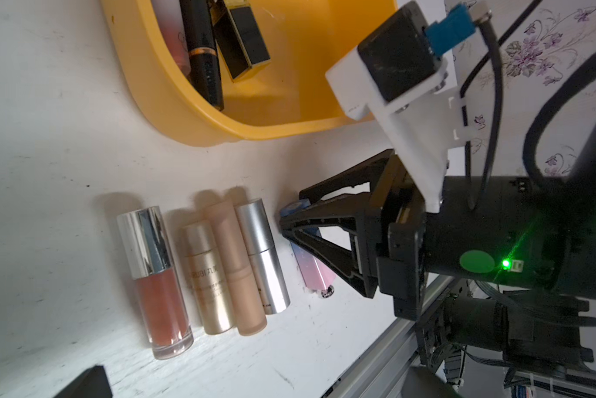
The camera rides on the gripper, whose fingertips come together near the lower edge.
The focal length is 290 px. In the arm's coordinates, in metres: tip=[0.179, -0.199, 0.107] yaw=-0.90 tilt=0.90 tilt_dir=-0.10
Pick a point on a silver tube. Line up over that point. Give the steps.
Silver tube: at (263, 257)
Where the gripper would land: (166, 335)
Gap right in the picture ≈ 0.065 m
Gap up in the picture ≈ 0.037 m
Picture right, in the arm's axes = (cos(yaw), sin(yaw)) = (cos(-0.90), sin(-0.90)) = (0.622, -0.783)
Picture up, in the arm's axes = (-sin(yaw), cos(yaw)) = (0.783, 0.622)
Move = gap right × picture right + gap up × picture up = 0.065 × (0.622, -0.783) + 0.037 × (0.783, 0.622) = (0.069, -0.028) m
New position = tip + move = (0.179, -0.199) + (0.069, -0.028) = (0.248, -0.227) m
Length of the move = √(0.069² + (-0.028)²) = 0.074 m
Already lined up (within 0.02 m)? 0.074 ≥ 0.02, so no
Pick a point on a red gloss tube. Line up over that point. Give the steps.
Red gloss tube: at (159, 284)
Where the gripper would land: (166, 335)
Gap right in the picture ≈ -0.005 m
Gap up in the picture ≈ 0.024 m
Picture right, in the arm's axes = (cos(yaw), sin(yaw)) = (cos(-0.90), sin(-0.90)) = (0.622, -0.783)
Picture up, in the arm's axes = (-sin(yaw), cos(yaw)) = (0.783, 0.622)
Move = gap right × picture right + gap up × picture up = -0.005 × (0.622, -0.783) + 0.024 × (0.783, 0.622) = (0.016, 0.019) m
New position = tip + move = (0.179, -0.199) + (0.016, 0.019) = (0.195, -0.180) m
Length of the move = √(0.016² + 0.019²) = 0.025 m
Already lined up (within 0.02 m)? 0.025 ≥ 0.02, so no
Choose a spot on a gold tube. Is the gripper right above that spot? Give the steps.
Gold tube: at (207, 284)
Where the gripper would land: (166, 335)
Gap right in the picture ≈ 0.024 m
Gap up in the picture ≈ 0.023 m
Picture right, in the arm's axes = (cos(yaw), sin(yaw)) = (cos(-0.90), sin(-0.90)) = (0.622, -0.783)
Picture up, in the arm's axes = (-sin(yaw), cos(yaw)) = (0.783, 0.622)
Move = gap right × picture right + gap up × picture up = 0.024 × (0.622, -0.783) + 0.023 × (0.783, 0.622) = (0.033, -0.004) m
New position = tip + move = (0.179, -0.199) + (0.033, -0.004) = (0.212, -0.203) m
Length of the move = √(0.033² + (-0.004)²) = 0.033 m
Lined up (within 0.02 m)? 0.033 ≥ 0.02, so no
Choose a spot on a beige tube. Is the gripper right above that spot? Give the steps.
Beige tube: at (237, 271)
Where the gripper would land: (166, 335)
Gap right in the picture ≈ 0.046 m
Gap up in the picture ≈ 0.029 m
Picture right, in the arm's axes = (cos(yaw), sin(yaw)) = (cos(-0.90), sin(-0.90)) = (0.622, -0.783)
Picture up, in the arm's axes = (-sin(yaw), cos(yaw)) = (0.783, 0.622)
Move = gap right × picture right + gap up × picture up = 0.046 × (0.622, -0.783) + 0.029 × (0.783, 0.622) = (0.051, -0.018) m
New position = tip + move = (0.179, -0.199) + (0.051, -0.018) = (0.230, -0.217) m
Length of the move = √(0.051² + (-0.018)²) = 0.054 m
Lined up (within 0.02 m)? 0.054 ≥ 0.02, so no
